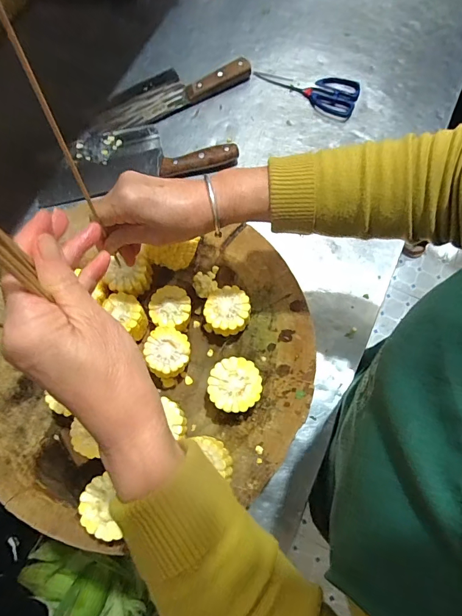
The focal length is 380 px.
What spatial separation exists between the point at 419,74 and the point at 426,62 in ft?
0.104

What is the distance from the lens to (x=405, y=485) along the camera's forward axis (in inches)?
8.06

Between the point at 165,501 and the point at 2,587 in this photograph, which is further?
the point at 2,587

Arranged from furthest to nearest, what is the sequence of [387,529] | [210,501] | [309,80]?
1. [309,80]
2. [210,501]
3. [387,529]

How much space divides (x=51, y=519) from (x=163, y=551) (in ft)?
0.823

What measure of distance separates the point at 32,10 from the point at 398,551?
0.882 metres

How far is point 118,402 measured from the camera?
211 mm

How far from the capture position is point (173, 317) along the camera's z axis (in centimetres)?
43.2

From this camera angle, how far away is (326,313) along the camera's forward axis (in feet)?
1.813

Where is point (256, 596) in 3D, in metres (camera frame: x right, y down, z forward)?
(0.015, 0.169, 0.225)

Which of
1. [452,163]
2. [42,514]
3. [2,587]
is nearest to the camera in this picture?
[452,163]

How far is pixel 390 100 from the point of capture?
659 mm

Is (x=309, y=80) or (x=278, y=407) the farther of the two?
(x=309, y=80)

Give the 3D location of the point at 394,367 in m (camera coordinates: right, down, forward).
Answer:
(0.104, 0.038, 0.244)

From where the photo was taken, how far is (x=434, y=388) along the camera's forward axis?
0.213 meters

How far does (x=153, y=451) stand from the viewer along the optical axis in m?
0.218

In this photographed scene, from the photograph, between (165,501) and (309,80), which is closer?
(165,501)

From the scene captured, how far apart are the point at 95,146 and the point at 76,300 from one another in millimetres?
496

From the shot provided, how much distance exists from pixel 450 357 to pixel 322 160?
0.652ft

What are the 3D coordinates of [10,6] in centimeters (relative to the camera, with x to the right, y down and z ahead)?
(-36.5, -49.9, 63.4)

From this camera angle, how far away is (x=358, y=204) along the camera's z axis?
0.329 meters

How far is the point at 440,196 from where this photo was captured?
12.33 inches

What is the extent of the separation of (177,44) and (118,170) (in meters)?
0.272
